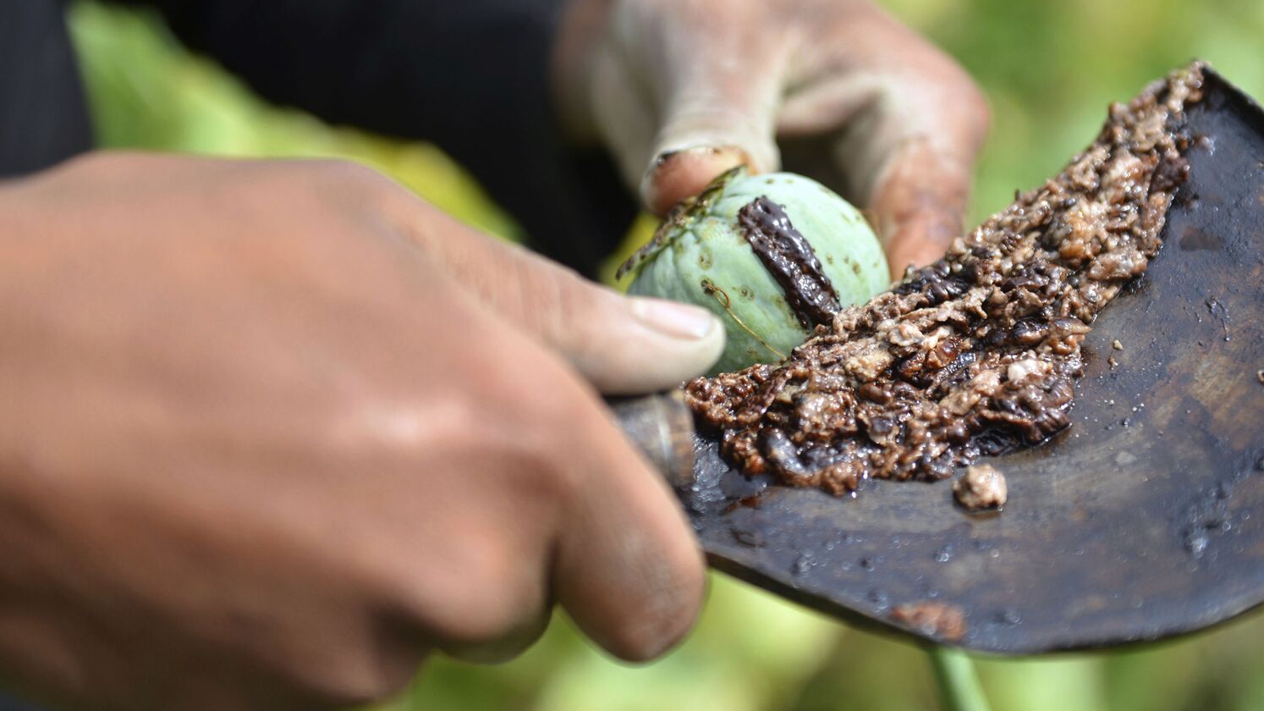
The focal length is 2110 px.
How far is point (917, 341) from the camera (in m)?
0.343
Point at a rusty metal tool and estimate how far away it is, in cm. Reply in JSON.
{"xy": [1144, 441], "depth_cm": 32.5}
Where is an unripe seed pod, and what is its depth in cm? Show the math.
Pixel: (764, 260)
Edges: (621, 270), (884, 260)
Span in the image = sqrt((884 - 621)**2 + (270 - 260)**2) = 263 px
True span ~ 4.3 cm
Distance = focal length * true span / span in the image = 2110 * 4.3 / 263 = 34.5 cm
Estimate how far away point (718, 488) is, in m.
0.323
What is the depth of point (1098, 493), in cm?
31.8
